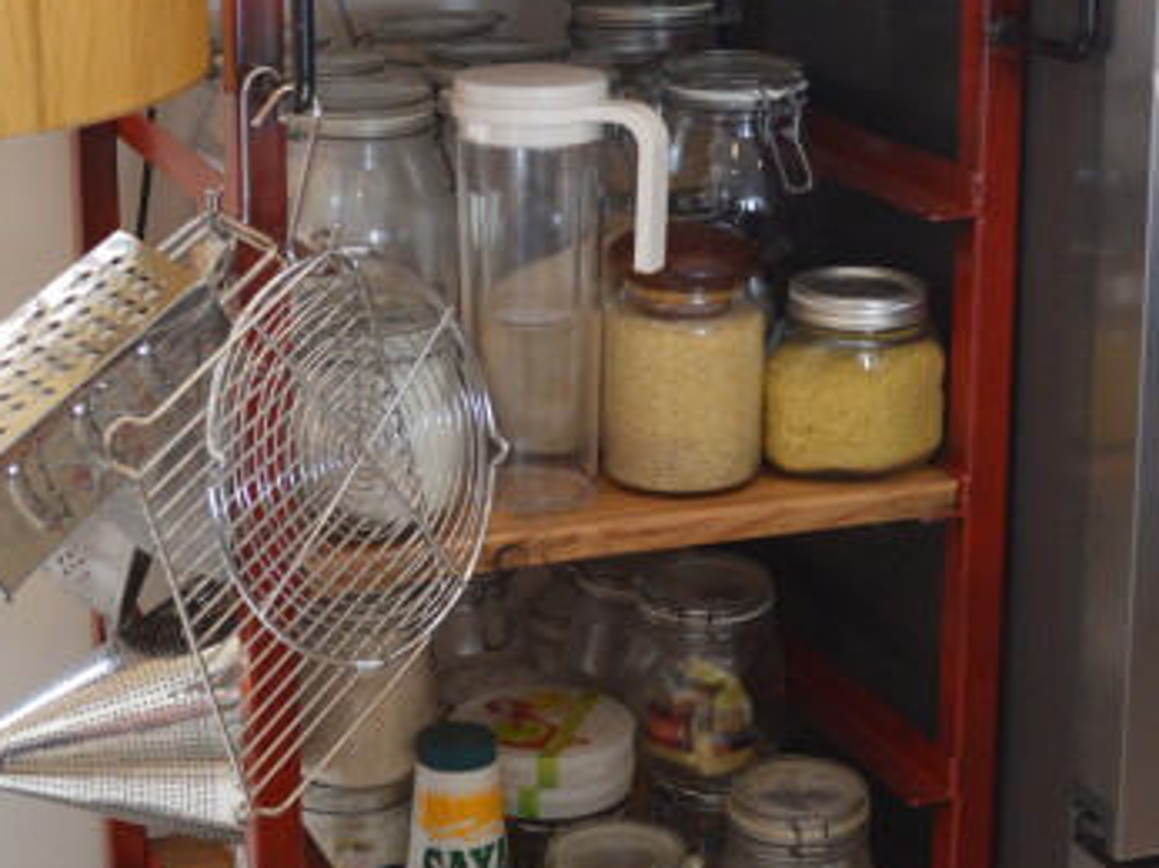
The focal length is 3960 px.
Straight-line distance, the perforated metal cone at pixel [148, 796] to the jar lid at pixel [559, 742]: 0.4 m.
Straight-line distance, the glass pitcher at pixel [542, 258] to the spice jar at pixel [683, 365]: 0.1 m.
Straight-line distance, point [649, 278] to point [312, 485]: 0.3 m.
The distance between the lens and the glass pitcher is 2.4 m.
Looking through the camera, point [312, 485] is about 2.2 m away.
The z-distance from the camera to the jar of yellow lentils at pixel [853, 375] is 2.4 m.
